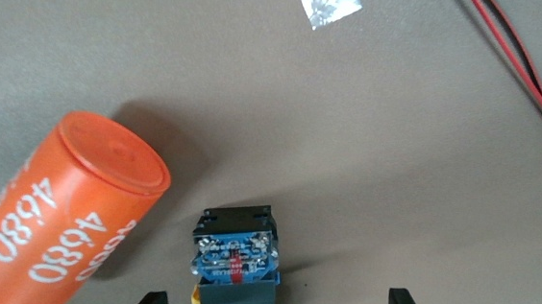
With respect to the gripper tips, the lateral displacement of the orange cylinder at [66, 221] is 7 cm left.
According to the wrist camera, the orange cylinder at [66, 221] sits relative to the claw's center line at 4 cm up.
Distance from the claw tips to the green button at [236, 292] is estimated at 2 cm.
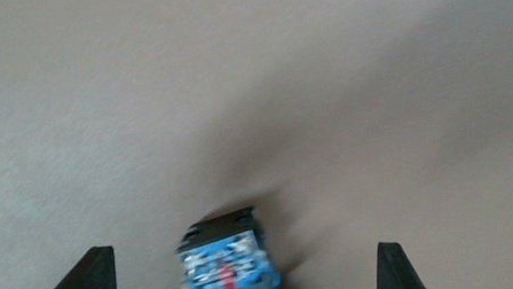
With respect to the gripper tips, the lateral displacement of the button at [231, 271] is 1 cm left.
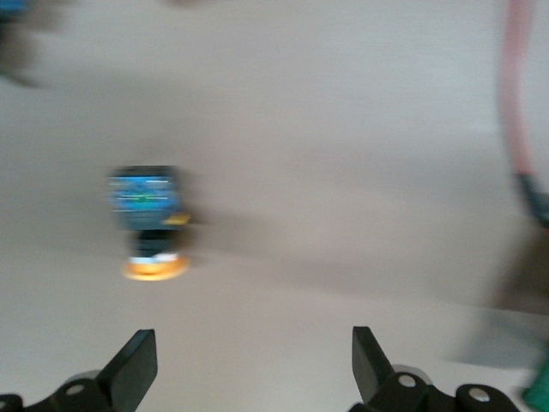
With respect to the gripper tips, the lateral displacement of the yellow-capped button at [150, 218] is 8 cm left.
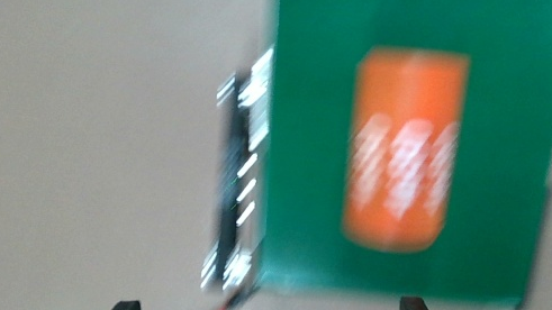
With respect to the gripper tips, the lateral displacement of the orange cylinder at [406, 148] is 6 cm right.
